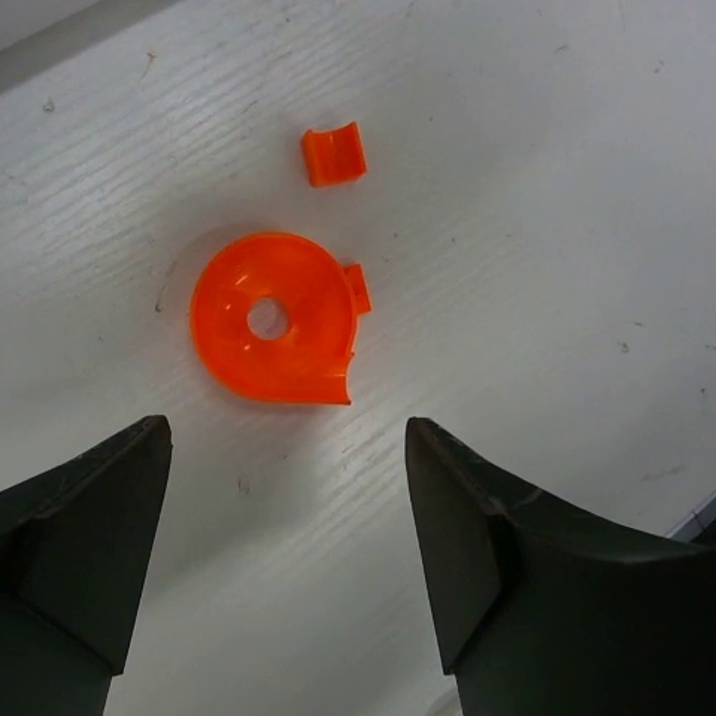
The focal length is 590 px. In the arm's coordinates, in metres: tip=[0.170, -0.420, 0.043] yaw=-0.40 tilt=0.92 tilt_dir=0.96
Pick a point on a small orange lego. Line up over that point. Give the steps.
Small orange lego: at (333, 152)
Going straight down, the gripper lands at: (269, 418)
Error right in the picture ≈ 0.018 m
Error up in the picture ≈ 0.083 m
Picture right, in the arm's axes = (cos(yaw), sin(yaw)) = (cos(-0.40), sin(-0.40)) = (0.921, -0.389)
Picture up, in the arm's axes = (-sin(yaw), cos(yaw)) = (0.389, 0.921)
Move = error right · picture right + error up · picture up = 0.018 · (0.921, -0.389) + 0.083 · (0.389, 0.921) = (0.049, 0.069) m
Goal = tip + move = (0.170, -0.420) + (0.049, 0.069) = (0.219, -0.351) m
Length of the move = √(0.049² + 0.069²) = 0.085 m
Lined up before the move (within 0.02 m)? 0.085 ≥ 0.02, so no
